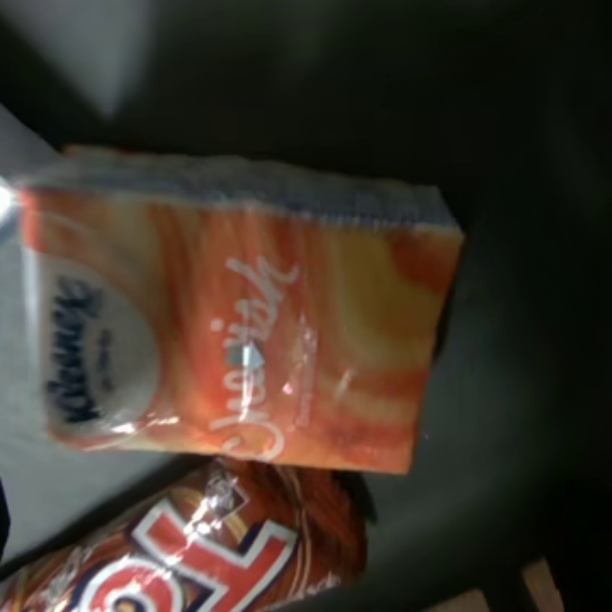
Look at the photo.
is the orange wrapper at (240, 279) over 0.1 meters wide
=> No.
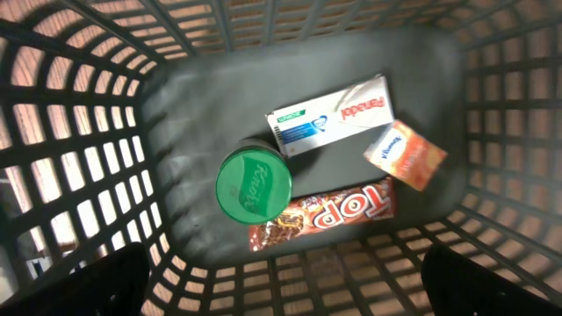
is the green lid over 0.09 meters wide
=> No.
